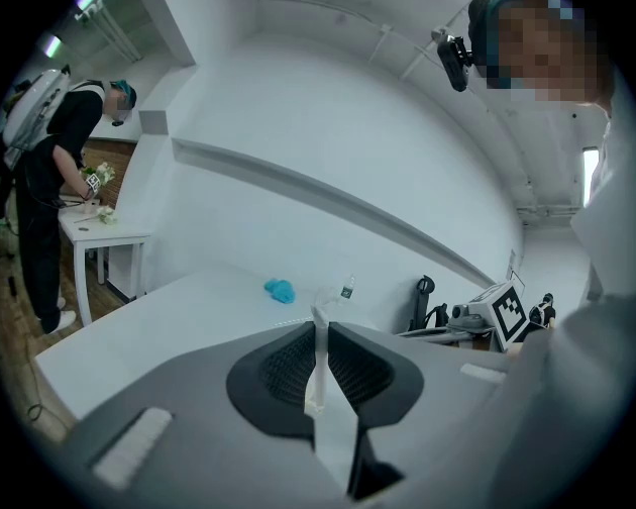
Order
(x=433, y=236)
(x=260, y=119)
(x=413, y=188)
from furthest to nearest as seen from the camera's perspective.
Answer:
(x=433, y=236), (x=413, y=188), (x=260, y=119)

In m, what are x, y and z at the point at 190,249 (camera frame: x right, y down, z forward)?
(-1.019, -0.033, 1.011)

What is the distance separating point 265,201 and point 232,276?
586 millimetres

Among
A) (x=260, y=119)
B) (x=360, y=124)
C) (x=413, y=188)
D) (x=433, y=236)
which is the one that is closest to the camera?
(x=260, y=119)

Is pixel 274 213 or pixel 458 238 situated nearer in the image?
pixel 274 213

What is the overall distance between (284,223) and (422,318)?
54.96 inches

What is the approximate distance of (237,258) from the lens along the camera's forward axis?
1.08 m

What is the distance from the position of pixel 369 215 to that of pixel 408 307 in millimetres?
1013

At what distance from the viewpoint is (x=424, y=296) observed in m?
1.20

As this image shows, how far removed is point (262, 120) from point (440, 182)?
1566mm

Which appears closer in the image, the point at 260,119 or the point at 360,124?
the point at 260,119

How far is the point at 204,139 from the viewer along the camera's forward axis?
2.577 ft

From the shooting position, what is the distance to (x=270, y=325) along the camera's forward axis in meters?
0.51

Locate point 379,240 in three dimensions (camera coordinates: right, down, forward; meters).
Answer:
(0.511, -0.114, 1.219)

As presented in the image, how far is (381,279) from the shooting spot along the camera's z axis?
4.177 feet

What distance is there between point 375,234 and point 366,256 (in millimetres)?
189

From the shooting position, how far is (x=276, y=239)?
3.610 ft

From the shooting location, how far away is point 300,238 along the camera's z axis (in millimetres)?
1125

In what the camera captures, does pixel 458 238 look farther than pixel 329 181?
Yes

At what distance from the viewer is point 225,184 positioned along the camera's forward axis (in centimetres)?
99.1

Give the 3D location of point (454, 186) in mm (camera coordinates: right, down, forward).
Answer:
(1352, -671, 1122)

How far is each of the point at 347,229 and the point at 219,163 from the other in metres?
1.15

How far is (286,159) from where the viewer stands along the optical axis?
899mm
